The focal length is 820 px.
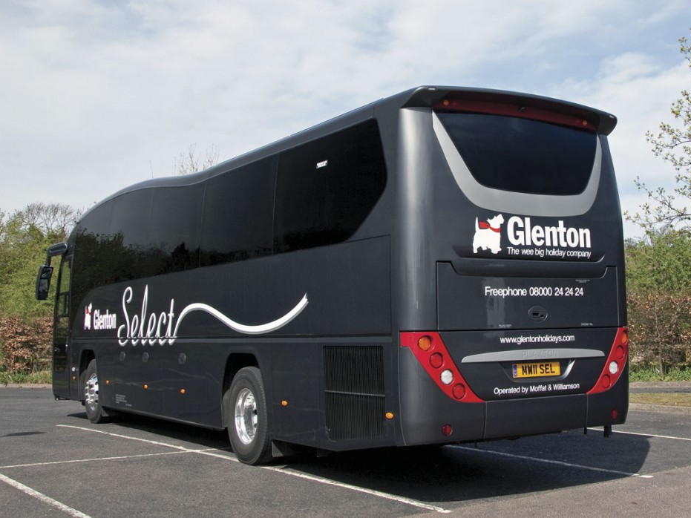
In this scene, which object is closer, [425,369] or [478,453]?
[425,369]

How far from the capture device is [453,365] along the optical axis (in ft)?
23.1

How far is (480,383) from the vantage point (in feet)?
23.5

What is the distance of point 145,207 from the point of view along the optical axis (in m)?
12.4

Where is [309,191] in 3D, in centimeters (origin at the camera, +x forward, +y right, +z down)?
(856, -37, -71)

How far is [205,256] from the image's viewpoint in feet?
34.3

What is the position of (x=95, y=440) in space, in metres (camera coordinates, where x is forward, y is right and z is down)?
(11.77, -3.57, 2.59)

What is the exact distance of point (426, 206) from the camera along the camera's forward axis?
7.07 m

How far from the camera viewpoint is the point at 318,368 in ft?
26.5

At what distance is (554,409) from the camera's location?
24.6 ft

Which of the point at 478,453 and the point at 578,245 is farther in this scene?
the point at 478,453

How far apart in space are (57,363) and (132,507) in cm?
901

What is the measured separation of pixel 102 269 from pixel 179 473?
19.0 ft

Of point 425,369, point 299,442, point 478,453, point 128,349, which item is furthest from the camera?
point 128,349

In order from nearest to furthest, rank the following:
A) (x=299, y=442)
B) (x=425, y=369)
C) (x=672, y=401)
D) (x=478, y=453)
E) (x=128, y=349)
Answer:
1. (x=425, y=369)
2. (x=299, y=442)
3. (x=478, y=453)
4. (x=128, y=349)
5. (x=672, y=401)

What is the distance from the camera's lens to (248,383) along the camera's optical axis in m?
9.42

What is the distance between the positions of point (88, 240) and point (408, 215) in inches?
356

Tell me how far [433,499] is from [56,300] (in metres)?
10.3

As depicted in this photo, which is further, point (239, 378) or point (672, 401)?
point (672, 401)

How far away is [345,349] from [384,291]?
831 mm

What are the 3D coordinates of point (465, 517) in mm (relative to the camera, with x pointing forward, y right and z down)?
(6618, 971, 2088)

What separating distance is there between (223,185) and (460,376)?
15.0ft

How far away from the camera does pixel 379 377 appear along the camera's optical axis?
721cm
